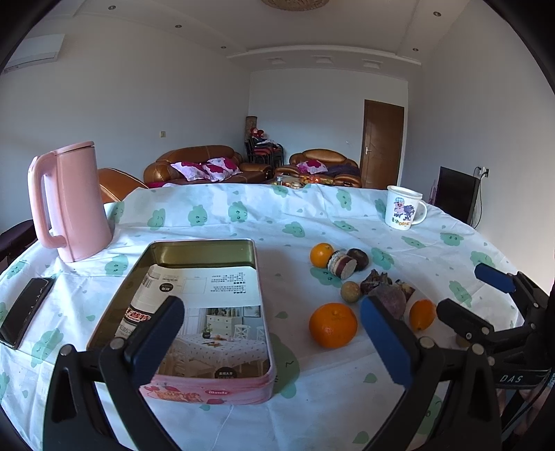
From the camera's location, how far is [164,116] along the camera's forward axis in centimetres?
237.7

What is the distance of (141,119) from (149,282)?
9.296 ft

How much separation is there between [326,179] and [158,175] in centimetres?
228.0

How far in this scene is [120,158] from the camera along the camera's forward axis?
1.946 meters

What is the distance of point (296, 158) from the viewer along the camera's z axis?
13.218 ft

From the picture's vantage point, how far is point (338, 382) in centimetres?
14.6

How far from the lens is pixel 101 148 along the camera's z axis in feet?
5.429

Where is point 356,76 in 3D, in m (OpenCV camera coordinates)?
(1.779, -3.378, 3.248)

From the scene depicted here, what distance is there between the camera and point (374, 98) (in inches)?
130.69

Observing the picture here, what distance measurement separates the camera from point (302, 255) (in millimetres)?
344

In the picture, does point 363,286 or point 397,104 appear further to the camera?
point 397,104

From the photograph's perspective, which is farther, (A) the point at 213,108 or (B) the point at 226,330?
(A) the point at 213,108

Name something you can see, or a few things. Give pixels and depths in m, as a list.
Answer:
- pink tin (194,385): 0.106 m
- printed leaflet (221,301): 0.235 m

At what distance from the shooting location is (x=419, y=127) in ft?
8.821

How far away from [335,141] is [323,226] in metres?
4.248

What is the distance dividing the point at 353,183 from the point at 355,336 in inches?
138.39

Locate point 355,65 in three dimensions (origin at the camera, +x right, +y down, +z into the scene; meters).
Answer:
(1.664, -3.428, 2.937)
